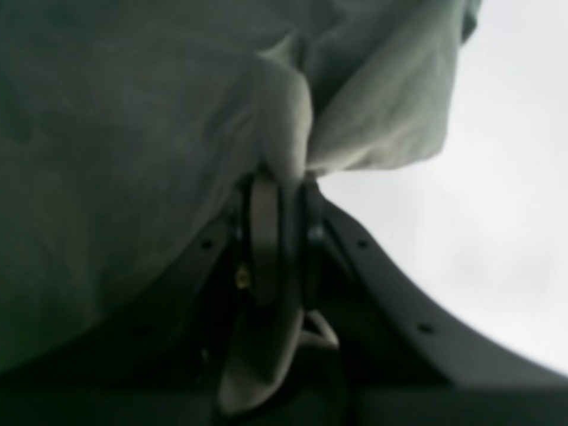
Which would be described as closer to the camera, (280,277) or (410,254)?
(280,277)

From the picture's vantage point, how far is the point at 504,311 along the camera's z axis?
0.153 meters

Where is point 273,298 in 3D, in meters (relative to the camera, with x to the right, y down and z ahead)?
(-0.003, 0.026, 0.100)

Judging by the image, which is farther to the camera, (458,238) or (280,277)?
(458,238)

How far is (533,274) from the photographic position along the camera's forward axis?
15.5 centimetres

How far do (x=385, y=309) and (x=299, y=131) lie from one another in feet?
0.215

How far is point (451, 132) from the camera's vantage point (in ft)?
0.554

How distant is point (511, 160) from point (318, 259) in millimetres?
135

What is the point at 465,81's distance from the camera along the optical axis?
0.569ft

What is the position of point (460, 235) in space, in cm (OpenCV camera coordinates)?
(8.7, 1.1, 16.0)

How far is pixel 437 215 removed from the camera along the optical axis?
0.162 metres

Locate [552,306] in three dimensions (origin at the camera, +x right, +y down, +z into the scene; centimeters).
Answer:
(12.7, 4.4, 15.2)

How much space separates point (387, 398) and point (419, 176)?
146mm

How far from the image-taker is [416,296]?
66 mm

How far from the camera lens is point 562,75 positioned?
0.170 metres

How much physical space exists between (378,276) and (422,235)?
0.333 ft

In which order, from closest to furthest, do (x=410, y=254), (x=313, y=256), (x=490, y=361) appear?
(x=490, y=361) < (x=313, y=256) < (x=410, y=254)

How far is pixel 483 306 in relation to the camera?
0.154 meters

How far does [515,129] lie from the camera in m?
0.167

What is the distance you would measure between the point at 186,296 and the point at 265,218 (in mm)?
36

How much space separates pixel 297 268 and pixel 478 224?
0.367 ft

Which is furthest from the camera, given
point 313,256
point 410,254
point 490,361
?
point 410,254

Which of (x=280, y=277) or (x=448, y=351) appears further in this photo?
(x=280, y=277)
